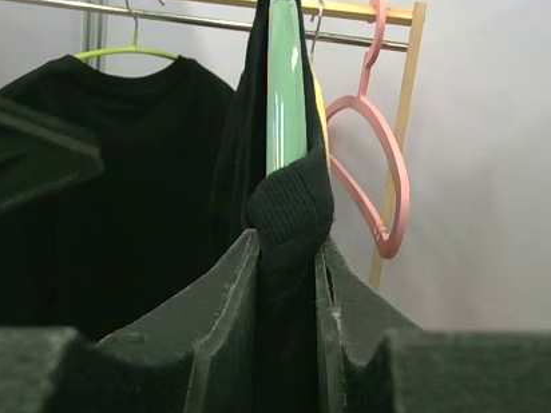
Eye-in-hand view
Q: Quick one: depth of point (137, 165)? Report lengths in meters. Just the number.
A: 0.633
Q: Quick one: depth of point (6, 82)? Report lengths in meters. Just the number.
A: 0.882
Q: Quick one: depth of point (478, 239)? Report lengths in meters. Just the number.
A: 0.707
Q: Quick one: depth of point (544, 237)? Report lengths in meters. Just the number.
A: 0.659
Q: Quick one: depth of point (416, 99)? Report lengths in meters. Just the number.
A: 0.715
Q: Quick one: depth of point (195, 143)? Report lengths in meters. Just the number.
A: 0.680
